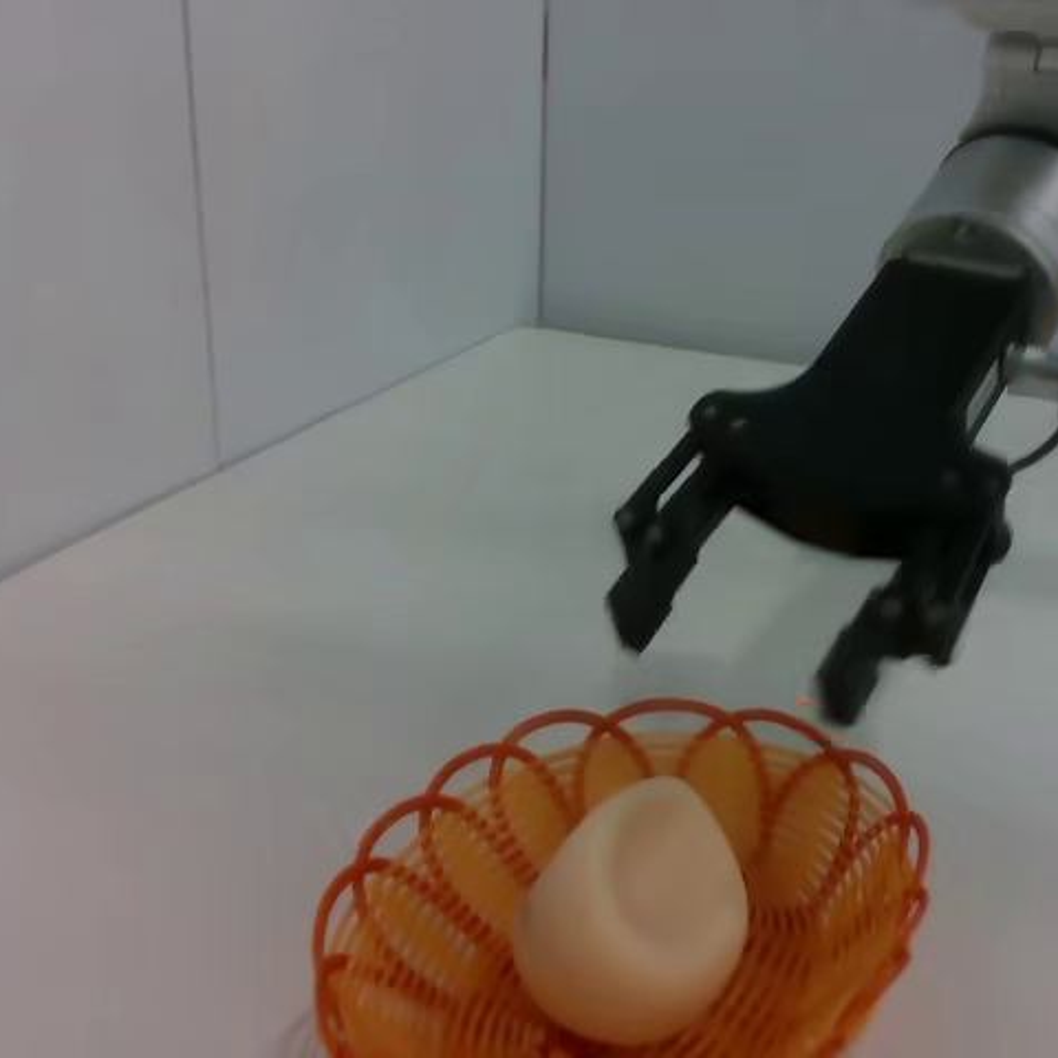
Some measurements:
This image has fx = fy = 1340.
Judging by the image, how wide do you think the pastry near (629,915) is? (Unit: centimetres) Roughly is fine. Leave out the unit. 6
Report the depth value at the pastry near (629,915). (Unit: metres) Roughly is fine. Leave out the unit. 0.32
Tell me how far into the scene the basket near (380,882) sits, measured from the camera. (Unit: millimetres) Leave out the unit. 336
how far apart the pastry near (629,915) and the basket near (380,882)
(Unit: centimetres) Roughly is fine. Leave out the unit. 6
